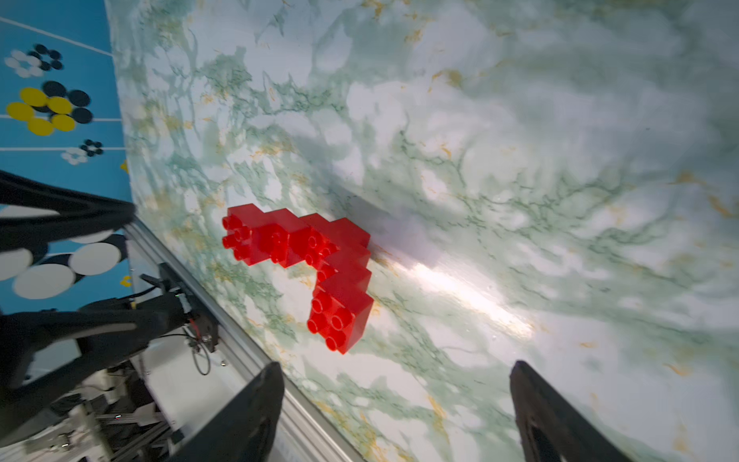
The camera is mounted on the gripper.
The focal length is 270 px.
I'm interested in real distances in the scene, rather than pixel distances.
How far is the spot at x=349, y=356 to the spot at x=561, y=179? 236 millimeters.
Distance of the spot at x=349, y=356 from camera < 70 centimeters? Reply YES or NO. YES.
